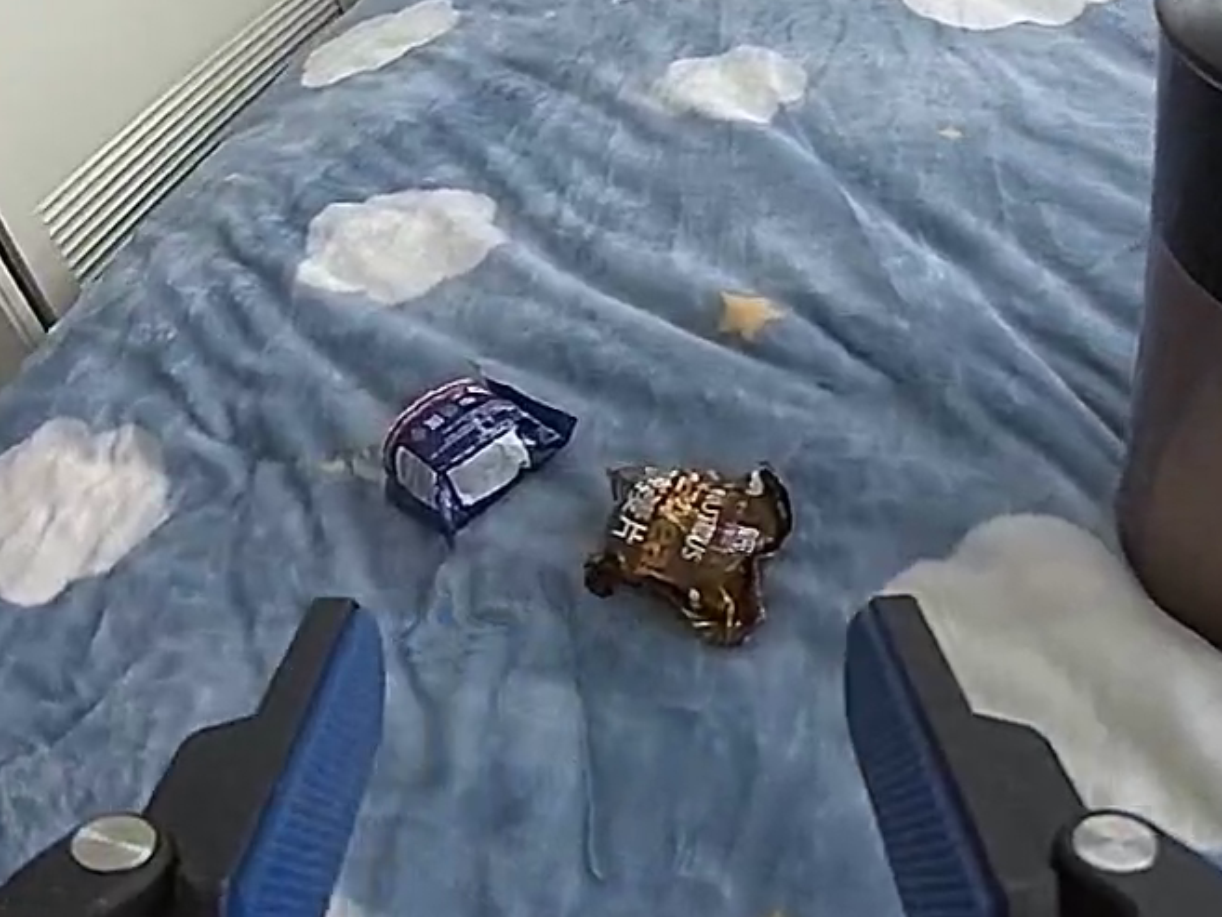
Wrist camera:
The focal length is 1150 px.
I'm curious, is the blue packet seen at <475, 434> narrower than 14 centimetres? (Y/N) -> Y
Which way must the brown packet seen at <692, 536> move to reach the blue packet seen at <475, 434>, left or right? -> left
